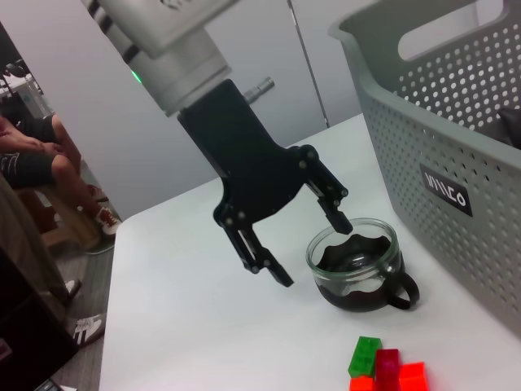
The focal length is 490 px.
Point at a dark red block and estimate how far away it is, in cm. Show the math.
Pixel: (387, 358)
Endpoints: (375, 369), (398, 370)
Size in pixels = √((398 - 375)² + (370 - 369)²) = 23 px
Actual size ≈ 1.6 cm
Depth = focal length × actual size / size in pixels = 490 × 1.6 / 23 = 34.1 cm
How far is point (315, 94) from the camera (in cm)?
83.0
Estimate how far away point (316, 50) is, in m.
0.80
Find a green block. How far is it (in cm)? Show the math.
Pixel: (364, 356)
Endpoints: (353, 354), (374, 361)
Size in pixels = √((374 - 353)² + (361 - 354)²) = 22 px
Actual size ≈ 1.5 cm
Depth = focal length × actual size / size in pixels = 490 × 1.5 / 22 = 33.4 cm
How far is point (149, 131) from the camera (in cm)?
84.9
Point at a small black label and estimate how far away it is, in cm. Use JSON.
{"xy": [451, 191], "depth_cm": 31.6}
